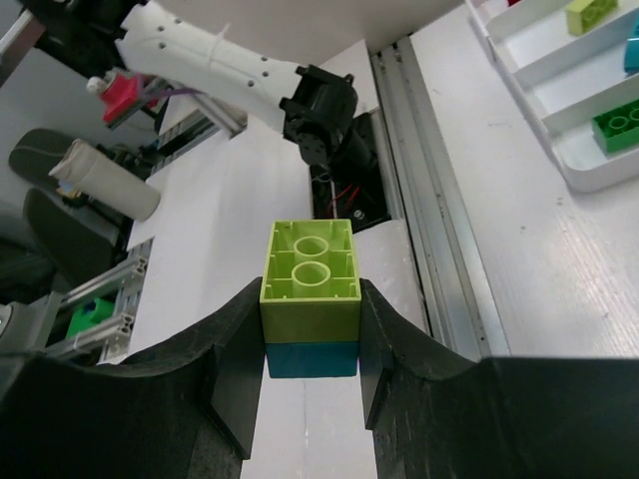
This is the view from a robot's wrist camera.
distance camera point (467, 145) Around 45.8 cm
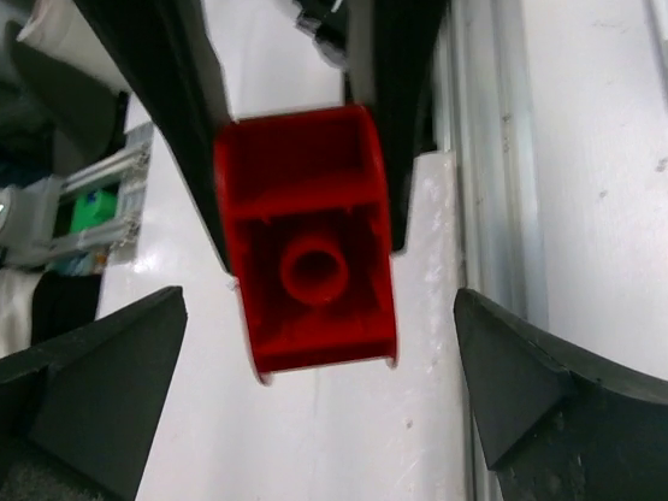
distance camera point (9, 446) Around 7.1 cm
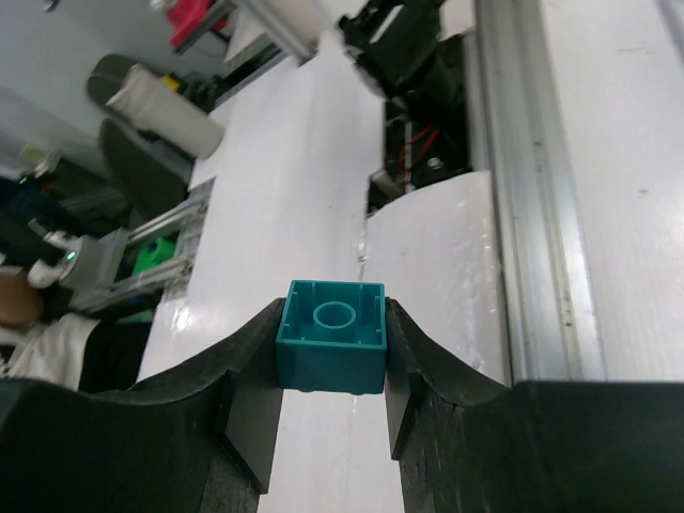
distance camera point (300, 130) Around 64.8 cm
